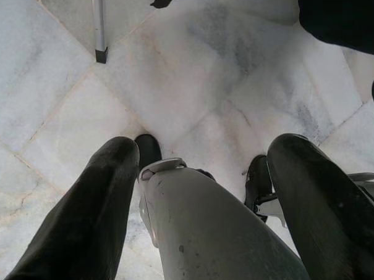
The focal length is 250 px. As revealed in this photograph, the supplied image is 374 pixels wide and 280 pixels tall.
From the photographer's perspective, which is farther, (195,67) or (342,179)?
(195,67)

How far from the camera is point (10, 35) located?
557 millimetres

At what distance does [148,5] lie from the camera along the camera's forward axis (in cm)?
59.9

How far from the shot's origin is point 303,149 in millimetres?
88

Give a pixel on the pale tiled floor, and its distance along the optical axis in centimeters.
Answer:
(190, 71), 62.9 centimeters

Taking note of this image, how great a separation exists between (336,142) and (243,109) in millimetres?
297

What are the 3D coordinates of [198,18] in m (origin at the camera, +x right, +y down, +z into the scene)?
(0.028, -0.301, 0.620)

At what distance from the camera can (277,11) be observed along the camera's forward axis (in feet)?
2.141

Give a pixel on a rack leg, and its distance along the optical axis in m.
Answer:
[99, 24], 0.502 m

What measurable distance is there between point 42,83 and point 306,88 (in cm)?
66.7

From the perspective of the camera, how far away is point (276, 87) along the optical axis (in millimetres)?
670

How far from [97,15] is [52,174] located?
1.238 feet

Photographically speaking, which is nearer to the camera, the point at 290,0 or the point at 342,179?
the point at 342,179

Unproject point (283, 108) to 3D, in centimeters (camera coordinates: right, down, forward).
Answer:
(26.2, -8.6, 67.9)

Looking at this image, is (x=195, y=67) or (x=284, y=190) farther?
(x=195, y=67)

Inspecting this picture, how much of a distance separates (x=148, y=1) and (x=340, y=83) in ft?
1.843

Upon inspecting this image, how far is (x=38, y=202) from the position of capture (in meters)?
0.605

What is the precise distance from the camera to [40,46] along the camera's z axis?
22.37 inches

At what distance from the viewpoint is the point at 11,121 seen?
1.883 ft
